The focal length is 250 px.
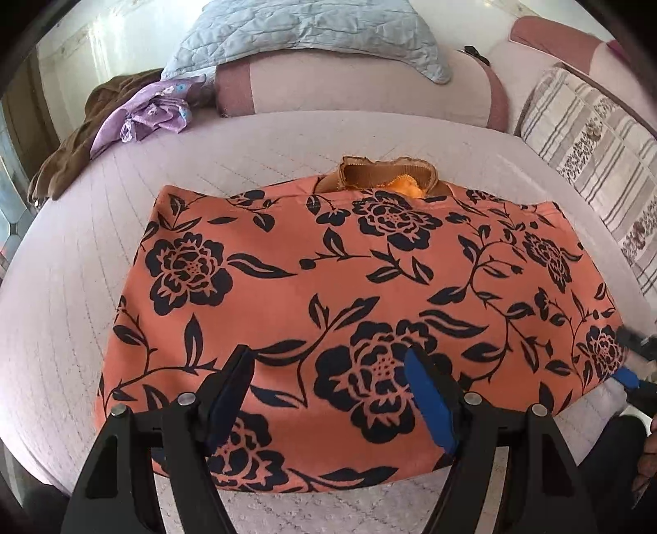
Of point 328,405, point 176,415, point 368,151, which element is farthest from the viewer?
point 368,151

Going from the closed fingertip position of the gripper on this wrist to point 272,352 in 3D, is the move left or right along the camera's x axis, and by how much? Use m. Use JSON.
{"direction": "left", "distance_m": 0.033}

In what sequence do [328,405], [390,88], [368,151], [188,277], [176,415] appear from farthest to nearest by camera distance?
1. [390,88]
2. [368,151]
3. [188,277]
4. [328,405]
5. [176,415]

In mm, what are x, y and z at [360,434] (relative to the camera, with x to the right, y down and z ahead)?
(16, 80, 115)

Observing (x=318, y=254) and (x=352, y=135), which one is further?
(x=352, y=135)

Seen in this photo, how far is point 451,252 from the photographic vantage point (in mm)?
193

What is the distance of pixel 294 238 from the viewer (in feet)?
0.657

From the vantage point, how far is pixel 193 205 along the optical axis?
0.215m

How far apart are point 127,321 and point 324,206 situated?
19.3 centimetres

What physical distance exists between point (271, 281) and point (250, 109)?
0.527 meters

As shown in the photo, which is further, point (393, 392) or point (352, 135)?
point (352, 135)

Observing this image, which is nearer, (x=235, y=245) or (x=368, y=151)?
(x=235, y=245)

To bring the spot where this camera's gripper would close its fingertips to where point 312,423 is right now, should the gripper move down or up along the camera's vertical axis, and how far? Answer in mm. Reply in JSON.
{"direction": "down", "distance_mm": 40}

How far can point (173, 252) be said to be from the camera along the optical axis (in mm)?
180

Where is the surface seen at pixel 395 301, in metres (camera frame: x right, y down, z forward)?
(0.044, 0.013, 0.166)

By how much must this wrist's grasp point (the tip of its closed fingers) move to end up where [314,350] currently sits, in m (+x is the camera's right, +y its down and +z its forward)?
(-0.009, 0.005, 0.015)

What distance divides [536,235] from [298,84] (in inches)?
21.82

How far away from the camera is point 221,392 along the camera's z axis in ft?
0.248

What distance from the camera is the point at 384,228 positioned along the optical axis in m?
0.205

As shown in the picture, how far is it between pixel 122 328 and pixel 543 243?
40.7cm

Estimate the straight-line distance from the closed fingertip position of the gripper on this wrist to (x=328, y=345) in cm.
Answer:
1.7

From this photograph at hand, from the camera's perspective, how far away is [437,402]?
3.01 inches

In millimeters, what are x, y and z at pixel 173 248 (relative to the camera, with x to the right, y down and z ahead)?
(-131, -29, 183)

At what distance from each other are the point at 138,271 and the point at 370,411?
0.655ft

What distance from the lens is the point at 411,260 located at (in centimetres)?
18.7

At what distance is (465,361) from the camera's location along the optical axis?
137 millimetres

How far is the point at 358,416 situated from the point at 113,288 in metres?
0.246
